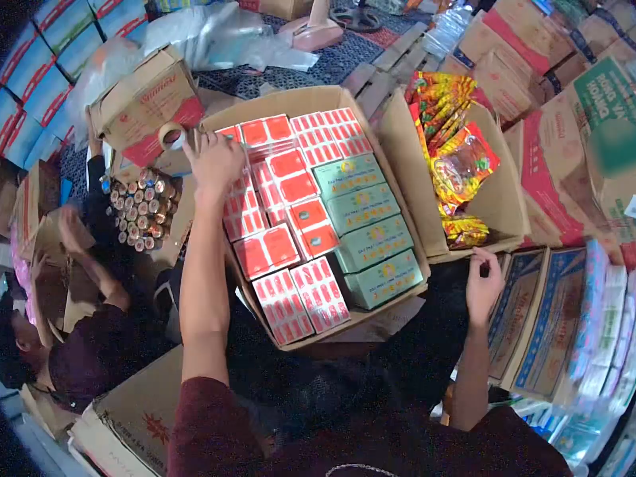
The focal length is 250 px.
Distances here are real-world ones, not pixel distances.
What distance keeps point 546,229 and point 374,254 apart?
0.632m

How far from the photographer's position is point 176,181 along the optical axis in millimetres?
806

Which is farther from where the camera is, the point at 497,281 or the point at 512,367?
the point at 512,367

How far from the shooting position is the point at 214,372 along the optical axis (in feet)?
0.843

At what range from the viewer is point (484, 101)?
2.287ft

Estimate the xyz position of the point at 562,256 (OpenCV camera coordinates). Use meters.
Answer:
(0.843, 0.064, 0.525)

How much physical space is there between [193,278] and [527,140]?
0.937 meters

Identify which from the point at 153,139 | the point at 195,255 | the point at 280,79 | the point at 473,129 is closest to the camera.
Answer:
the point at 195,255

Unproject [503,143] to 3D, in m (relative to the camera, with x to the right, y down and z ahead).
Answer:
(0.506, -0.268, 0.496)

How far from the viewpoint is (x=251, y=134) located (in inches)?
19.12

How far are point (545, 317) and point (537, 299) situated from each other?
0.254 ft

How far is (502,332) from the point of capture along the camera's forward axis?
0.613 m

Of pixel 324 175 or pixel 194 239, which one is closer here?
pixel 194 239

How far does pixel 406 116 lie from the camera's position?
472mm

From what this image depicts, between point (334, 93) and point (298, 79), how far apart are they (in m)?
0.696

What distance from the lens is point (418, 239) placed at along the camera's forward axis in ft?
1.563

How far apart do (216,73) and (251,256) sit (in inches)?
43.32

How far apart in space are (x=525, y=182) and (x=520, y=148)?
0.163 metres

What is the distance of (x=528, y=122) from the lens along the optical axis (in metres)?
0.533

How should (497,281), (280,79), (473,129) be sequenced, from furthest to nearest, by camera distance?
(280,79), (473,129), (497,281)

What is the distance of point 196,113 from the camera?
64.9 centimetres

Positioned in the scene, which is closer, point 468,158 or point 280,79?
point 468,158

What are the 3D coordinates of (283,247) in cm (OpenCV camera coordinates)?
(-6.4, 1.6, 45.5)
